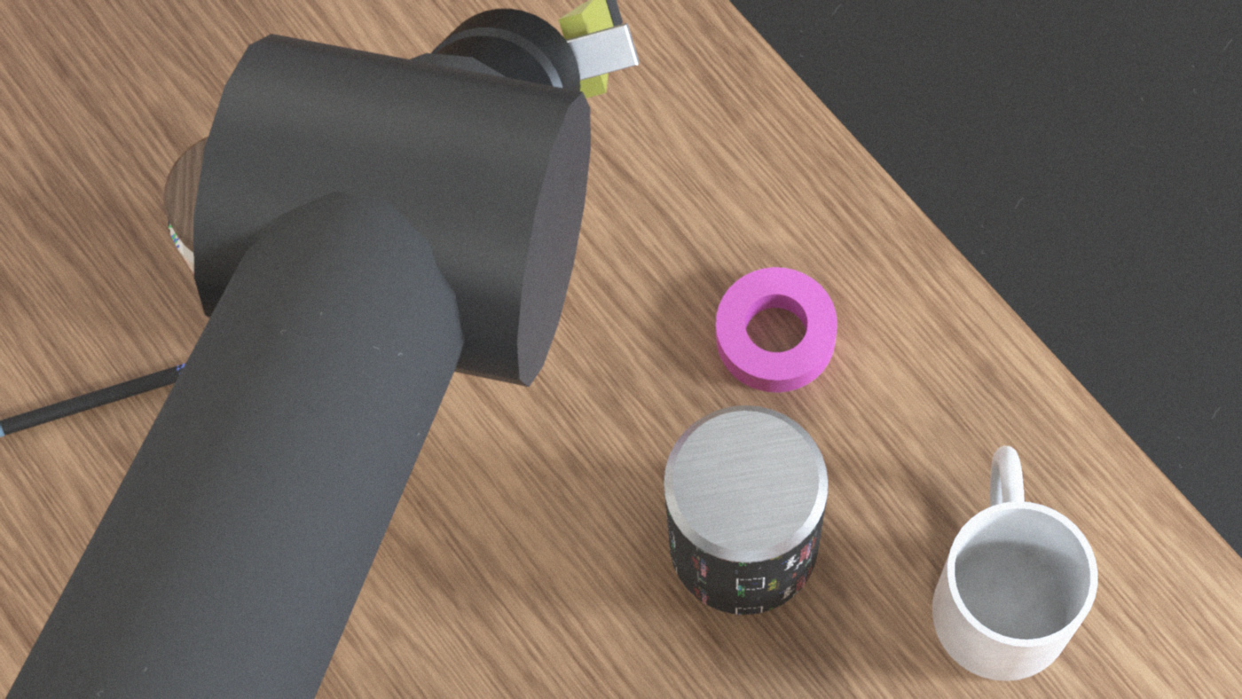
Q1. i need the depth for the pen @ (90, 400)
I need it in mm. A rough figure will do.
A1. Approx. 1092 mm.

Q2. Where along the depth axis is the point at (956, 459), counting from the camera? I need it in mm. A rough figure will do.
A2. Approx. 1069 mm.

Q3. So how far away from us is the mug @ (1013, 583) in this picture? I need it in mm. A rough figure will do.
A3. Approx. 1041 mm.

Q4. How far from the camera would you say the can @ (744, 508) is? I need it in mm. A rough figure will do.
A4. Approx. 950 mm.

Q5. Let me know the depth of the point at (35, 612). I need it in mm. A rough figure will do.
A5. Approx. 1062 mm.

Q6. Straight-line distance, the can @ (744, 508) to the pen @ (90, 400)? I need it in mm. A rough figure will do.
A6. Approx. 361 mm.

